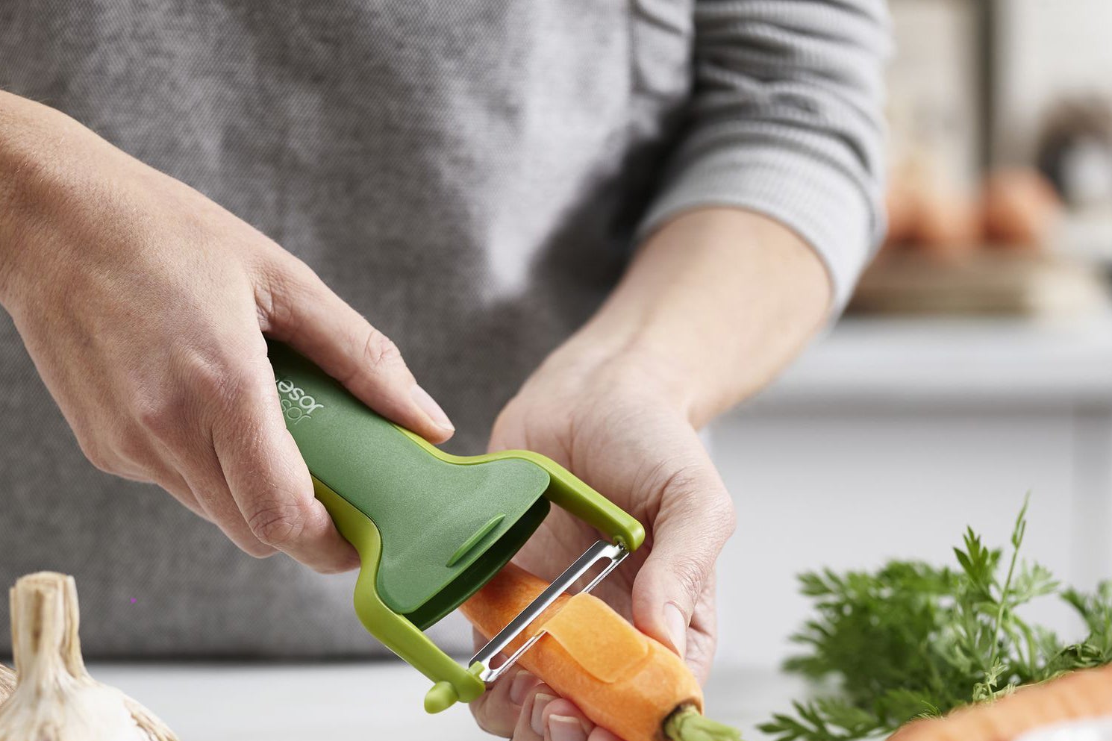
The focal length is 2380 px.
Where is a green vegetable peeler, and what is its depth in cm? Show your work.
Position in the image: (434, 524)
Edge pixels: (270, 360), (544, 612)
Span in pixels = √((544 - 270)² + (612 - 360)²) = 372 px
Physical span ≈ 11.2 cm
Depth = focal length · physical span / span in pixels = 2380 · 11.2 / 372 = 71.7 cm
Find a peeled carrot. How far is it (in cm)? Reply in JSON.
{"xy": [607, 670], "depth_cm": 70.7}
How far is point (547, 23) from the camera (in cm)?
95.1
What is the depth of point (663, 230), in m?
0.959
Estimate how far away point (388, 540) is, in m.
0.712
